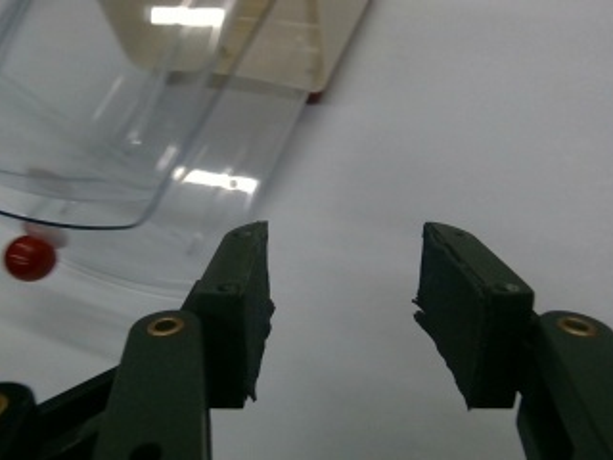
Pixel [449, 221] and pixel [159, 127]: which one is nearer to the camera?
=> Pixel [449, 221]
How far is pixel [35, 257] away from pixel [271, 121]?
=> 13.3 centimeters
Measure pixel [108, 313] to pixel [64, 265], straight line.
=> 3.8 centimeters
